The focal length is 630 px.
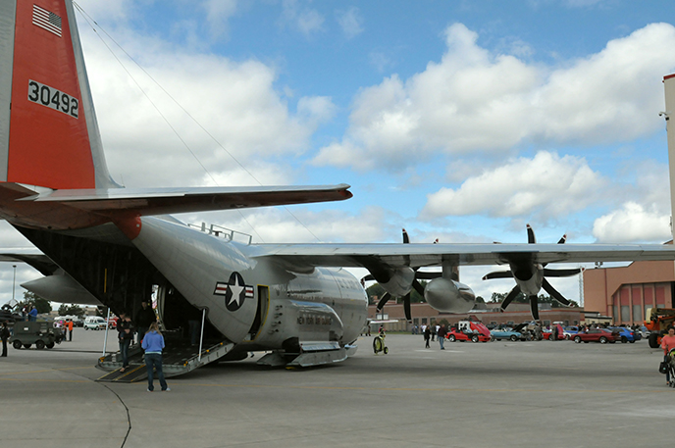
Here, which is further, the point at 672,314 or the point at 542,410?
the point at 672,314

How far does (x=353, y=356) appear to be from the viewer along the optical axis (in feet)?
83.8

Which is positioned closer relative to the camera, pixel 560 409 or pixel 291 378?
pixel 560 409

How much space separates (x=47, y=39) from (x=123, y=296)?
7.43 m

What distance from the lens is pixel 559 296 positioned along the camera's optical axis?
20.9 meters

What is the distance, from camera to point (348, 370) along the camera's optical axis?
1888cm

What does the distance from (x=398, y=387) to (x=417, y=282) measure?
9087mm

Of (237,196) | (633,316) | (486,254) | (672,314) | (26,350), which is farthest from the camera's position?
(633,316)

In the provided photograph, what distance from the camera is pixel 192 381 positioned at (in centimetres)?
1509

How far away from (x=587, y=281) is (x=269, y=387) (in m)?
67.5

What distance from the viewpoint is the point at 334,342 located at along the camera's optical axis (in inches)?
834

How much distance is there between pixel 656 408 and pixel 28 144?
37.6 ft

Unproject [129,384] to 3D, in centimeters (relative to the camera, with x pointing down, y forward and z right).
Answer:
(361, 1391, -467)

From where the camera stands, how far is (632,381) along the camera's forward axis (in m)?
15.4

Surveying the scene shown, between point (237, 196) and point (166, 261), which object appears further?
point (166, 261)

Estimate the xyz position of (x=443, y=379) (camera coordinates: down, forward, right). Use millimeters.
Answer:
(3940, 15873, 2684)

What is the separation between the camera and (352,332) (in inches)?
935

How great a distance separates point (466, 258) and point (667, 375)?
5.93 metres

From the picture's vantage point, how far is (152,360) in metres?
12.9

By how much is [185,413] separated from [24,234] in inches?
218

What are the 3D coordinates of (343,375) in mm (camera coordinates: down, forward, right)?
(4118, 16950, 170)

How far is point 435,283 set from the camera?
18259mm

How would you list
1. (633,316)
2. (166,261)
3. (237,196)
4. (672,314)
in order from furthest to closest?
(633,316)
(672,314)
(166,261)
(237,196)
